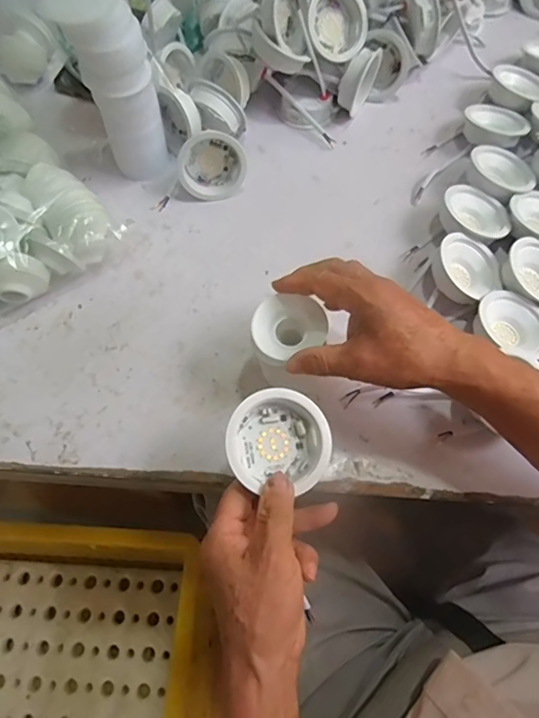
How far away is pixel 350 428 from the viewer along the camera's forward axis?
17.03 inches

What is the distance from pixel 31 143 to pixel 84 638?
36.96 inches

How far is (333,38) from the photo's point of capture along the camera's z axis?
54.8 cm

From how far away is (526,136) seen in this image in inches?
21.57

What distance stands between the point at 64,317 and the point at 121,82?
224 mm

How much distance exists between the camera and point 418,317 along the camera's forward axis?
0.330 meters

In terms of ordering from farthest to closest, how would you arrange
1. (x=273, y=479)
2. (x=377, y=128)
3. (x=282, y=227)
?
(x=377, y=128) > (x=282, y=227) > (x=273, y=479)

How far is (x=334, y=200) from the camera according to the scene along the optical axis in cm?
54.2

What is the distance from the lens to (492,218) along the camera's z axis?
1.648 ft

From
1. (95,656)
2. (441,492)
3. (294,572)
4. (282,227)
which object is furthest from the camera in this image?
(95,656)

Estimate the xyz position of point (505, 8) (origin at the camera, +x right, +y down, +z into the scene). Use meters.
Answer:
(0.324, -0.481, 0.679)

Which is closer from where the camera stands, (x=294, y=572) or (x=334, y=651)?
(x=294, y=572)

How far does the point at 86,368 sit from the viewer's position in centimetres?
46.3

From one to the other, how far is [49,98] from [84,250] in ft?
0.935

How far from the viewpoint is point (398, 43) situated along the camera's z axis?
22.52 inches

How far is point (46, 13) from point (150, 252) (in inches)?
8.44

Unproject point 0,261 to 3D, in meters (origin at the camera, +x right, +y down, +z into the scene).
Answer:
(-0.241, -0.087, 0.443)

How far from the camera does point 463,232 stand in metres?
0.474

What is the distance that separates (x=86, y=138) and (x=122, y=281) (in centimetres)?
21.6

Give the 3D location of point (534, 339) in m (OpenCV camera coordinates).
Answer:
(0.234, -0.017, 0.438)

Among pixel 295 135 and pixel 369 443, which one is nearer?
pixel 369 443

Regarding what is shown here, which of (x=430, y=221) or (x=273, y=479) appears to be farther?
(x=430, y=221)

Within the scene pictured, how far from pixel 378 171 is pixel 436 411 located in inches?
11.25
